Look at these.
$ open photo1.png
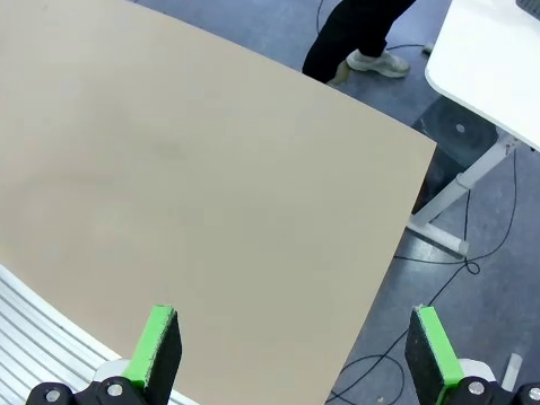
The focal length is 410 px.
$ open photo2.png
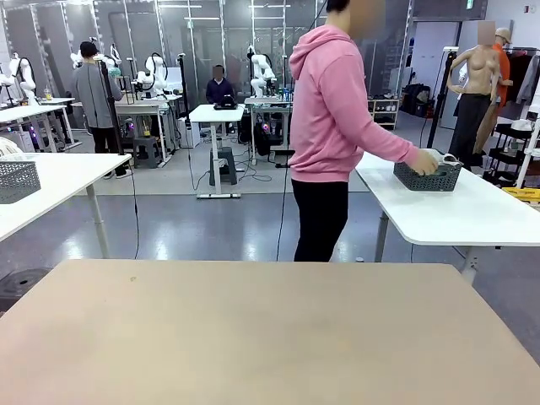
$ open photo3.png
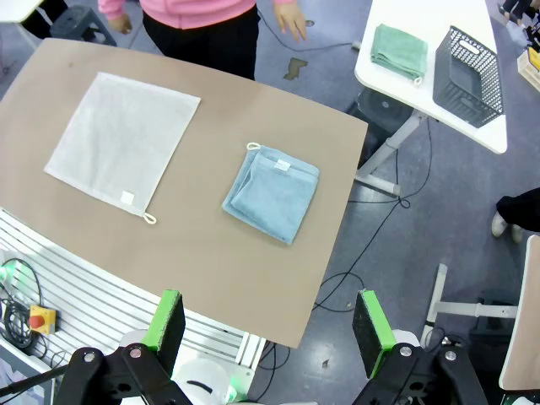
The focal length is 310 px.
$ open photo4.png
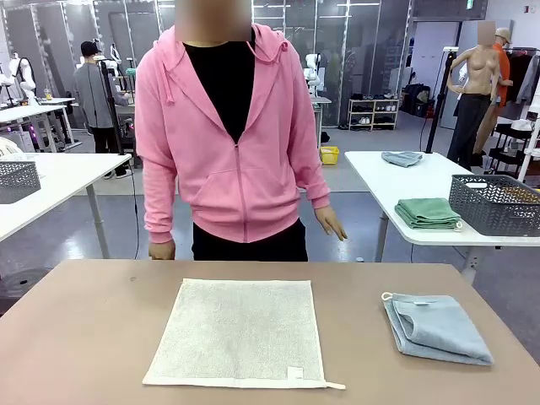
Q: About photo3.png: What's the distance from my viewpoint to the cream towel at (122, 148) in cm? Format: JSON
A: {"result_cm": 71.3}
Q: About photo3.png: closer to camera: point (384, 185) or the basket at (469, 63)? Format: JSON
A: {"result": "basket at (469, 63)"}
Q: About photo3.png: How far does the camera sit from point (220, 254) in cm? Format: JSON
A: {"result_cm": 67.3}
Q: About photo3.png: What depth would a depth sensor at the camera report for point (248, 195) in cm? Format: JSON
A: {"result_cm": 66.0}
